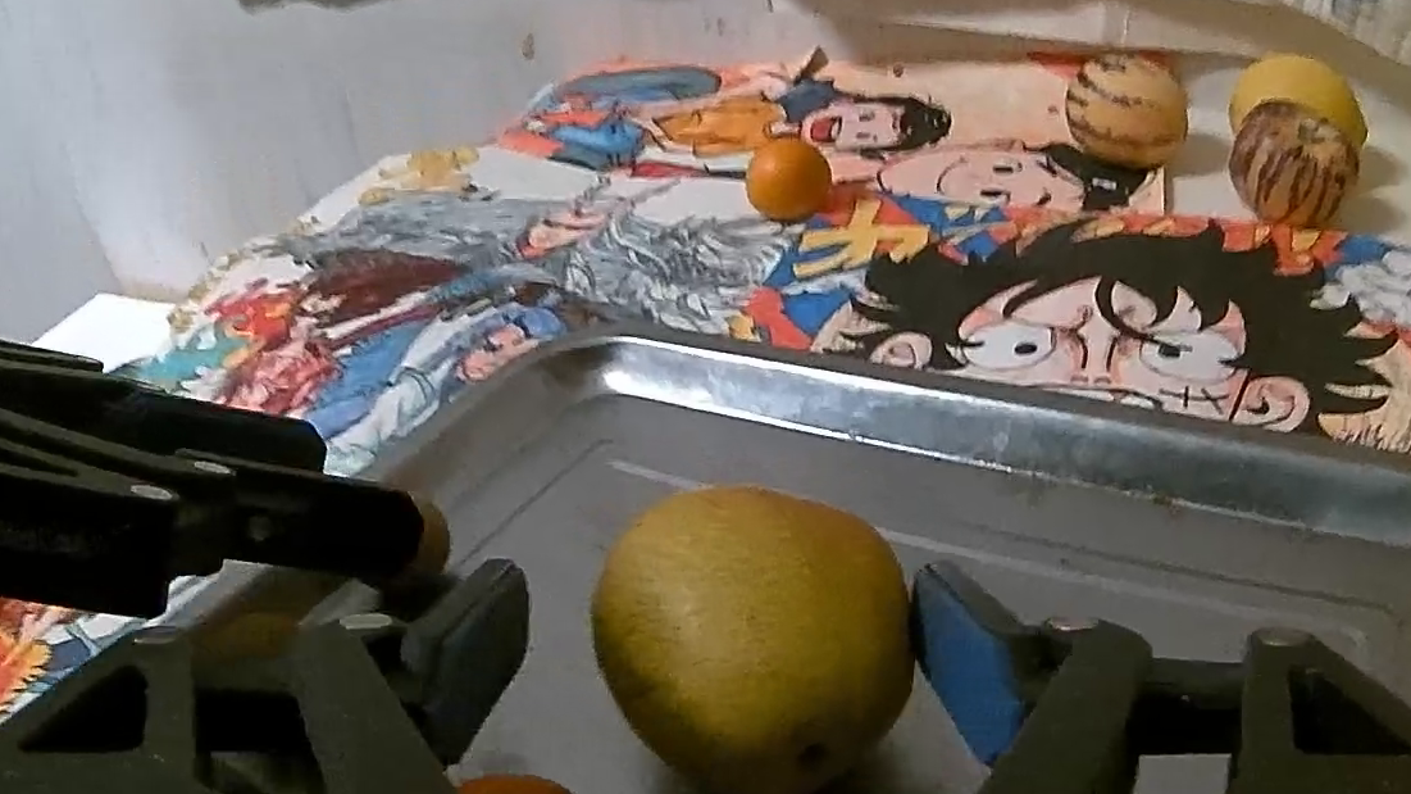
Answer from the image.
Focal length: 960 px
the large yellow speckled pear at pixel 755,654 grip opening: 4.9cm.
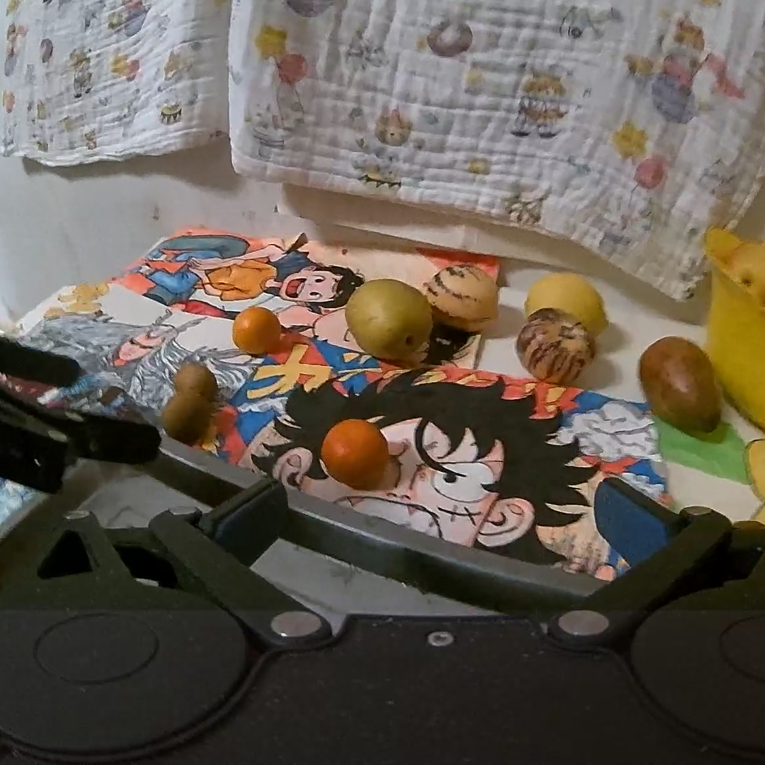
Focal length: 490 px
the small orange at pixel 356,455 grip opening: 3.4cm.
